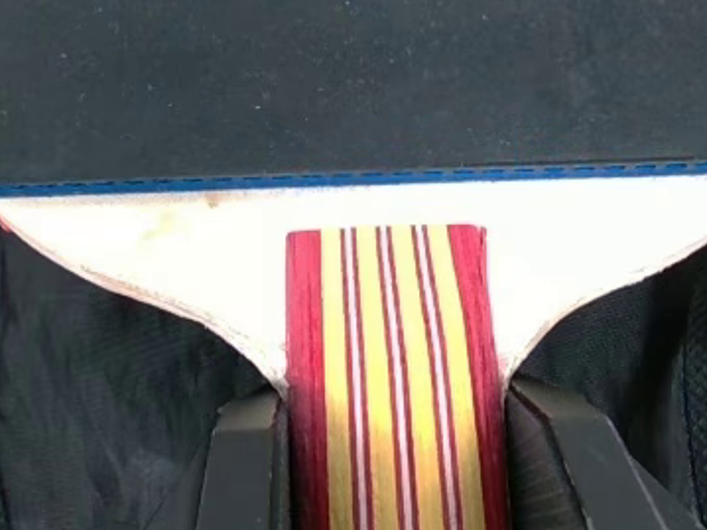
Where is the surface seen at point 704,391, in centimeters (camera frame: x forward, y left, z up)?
(12.9, -5.8, -2.1)

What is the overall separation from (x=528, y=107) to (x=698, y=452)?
6.4 cm

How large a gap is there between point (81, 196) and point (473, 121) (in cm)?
5.4

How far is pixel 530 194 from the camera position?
0.105 m

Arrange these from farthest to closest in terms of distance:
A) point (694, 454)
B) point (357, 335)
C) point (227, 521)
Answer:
point (694, 454) > point (357, 335) > point (227, 521)

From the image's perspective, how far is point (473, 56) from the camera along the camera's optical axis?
11.0 centimetres

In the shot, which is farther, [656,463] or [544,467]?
[656,463]

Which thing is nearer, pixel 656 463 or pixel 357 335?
pixel 357 335

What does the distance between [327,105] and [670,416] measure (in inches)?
3.02

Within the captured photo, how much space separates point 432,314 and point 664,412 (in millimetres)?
61

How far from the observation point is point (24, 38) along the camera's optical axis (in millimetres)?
110

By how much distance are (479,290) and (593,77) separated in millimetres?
35

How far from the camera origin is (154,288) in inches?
3.88

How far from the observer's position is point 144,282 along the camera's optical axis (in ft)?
0.324

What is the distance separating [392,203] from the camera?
0.104m

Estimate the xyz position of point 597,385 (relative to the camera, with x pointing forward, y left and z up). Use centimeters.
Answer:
(13.0, -4.1, -2.0)

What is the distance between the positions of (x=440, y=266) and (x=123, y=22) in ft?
0.189

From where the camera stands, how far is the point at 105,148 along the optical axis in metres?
0.105

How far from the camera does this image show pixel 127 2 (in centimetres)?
11.3

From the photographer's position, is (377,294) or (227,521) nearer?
(227,521)

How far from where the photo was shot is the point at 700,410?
0.420 ft

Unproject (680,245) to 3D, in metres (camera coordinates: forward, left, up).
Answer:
(0.102, -0.042, 0.002)

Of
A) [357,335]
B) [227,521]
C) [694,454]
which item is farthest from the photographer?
[694,454]
